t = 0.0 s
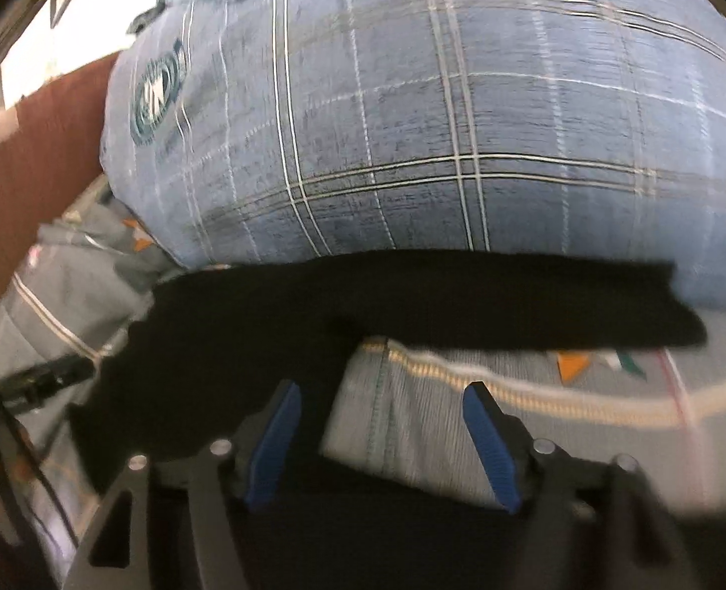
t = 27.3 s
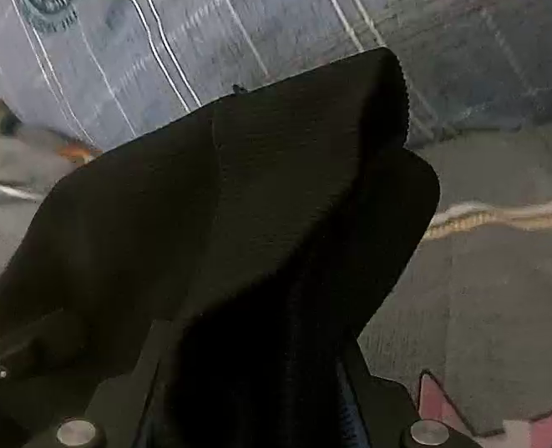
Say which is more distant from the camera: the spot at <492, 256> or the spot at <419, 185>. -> The spot at <492, 256>
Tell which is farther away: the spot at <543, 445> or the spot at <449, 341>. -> The spot at <449, 341>
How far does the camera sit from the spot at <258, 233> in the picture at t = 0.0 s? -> 0.32 meters
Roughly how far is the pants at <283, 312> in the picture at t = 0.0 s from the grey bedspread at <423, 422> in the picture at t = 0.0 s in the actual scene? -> 0.14 meters
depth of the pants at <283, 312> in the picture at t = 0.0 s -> 0.24 meters
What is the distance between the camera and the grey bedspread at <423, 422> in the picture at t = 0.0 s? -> 0.16 meters
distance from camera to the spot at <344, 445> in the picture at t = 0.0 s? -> 0.16 meters
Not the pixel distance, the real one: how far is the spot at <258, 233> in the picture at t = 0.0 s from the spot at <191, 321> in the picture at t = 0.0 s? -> 0.12 meters
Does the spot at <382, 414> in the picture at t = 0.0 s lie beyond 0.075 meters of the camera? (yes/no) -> Yes
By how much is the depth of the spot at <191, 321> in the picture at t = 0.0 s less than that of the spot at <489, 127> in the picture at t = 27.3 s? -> 0.05 meters
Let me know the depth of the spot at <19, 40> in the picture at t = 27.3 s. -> 0.47 meters
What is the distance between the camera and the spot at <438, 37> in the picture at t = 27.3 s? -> 0.29 meters
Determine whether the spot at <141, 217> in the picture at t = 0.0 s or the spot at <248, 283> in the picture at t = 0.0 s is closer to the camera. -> The spot at <248, 283> in the picture at t = 0.0 s
